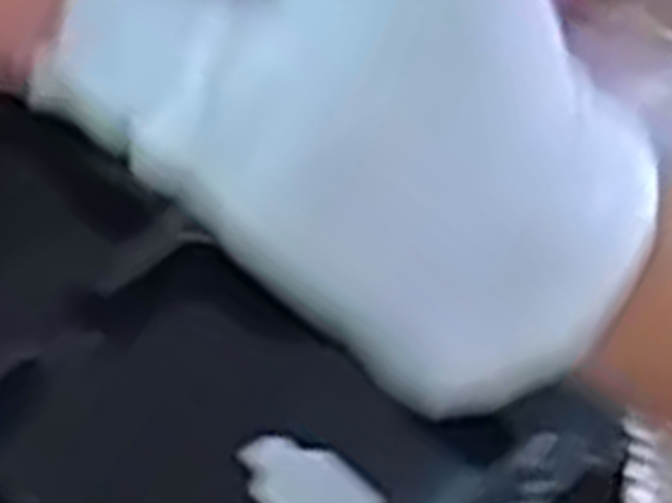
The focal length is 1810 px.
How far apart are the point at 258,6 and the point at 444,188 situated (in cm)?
3.5

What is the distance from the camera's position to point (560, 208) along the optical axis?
0.840 feet

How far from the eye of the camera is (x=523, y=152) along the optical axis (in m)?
0.25

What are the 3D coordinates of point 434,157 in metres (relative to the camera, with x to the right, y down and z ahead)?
(0.014, -0.013, 0.246)

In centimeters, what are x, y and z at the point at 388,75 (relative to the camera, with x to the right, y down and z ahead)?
(0.7, -2.3, 23.8)

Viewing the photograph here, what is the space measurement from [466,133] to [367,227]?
2.0 cm

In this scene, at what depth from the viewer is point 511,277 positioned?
26.1cm

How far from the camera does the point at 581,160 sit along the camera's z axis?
0.838ft

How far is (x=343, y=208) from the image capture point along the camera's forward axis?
0.25 meters

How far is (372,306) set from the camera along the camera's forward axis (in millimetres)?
260

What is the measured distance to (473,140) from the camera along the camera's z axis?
24.6 centimetres

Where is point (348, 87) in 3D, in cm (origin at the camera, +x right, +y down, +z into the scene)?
(0.2, -2.2, 23.9)

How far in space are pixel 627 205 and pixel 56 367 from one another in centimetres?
18.0

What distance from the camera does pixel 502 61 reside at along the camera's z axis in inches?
9.52

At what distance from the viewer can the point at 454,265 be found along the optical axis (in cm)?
25.8
